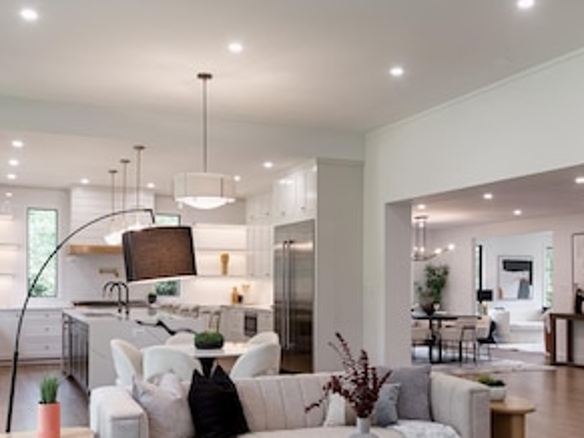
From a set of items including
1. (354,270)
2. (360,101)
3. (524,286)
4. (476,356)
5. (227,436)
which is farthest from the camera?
(524,286)

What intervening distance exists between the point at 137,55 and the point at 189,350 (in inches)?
95.8

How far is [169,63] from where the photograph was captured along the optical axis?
18.9ft

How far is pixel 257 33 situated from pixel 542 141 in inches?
100

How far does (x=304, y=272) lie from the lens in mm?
8348

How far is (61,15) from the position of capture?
482 centimetres

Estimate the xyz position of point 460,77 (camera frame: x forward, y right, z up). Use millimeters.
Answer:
(6080, 1505, 1242)

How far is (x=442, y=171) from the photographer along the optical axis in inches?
274

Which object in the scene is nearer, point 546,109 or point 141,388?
point 141,388

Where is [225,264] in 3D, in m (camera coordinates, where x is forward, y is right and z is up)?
(11.68, -1.13, -0.80)

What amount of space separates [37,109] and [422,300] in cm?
1035

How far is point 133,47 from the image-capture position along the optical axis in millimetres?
5397

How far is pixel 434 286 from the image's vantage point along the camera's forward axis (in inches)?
595

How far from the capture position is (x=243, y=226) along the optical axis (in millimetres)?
11819

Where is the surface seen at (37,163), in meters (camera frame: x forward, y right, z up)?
(9.18, -3.37, 0.70)

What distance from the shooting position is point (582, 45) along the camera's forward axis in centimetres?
525

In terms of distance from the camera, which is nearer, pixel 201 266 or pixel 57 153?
pixel 57 153

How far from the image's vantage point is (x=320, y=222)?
8.09 m

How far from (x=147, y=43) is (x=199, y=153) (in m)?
2.95

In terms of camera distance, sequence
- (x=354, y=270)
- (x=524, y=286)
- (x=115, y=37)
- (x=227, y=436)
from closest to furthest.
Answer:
(x=227, y=436)
(x=115, y=37)
(x=354, y=270)
(x=524, y=286)

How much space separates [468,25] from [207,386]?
310 cm

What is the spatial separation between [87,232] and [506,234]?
26.1 feet
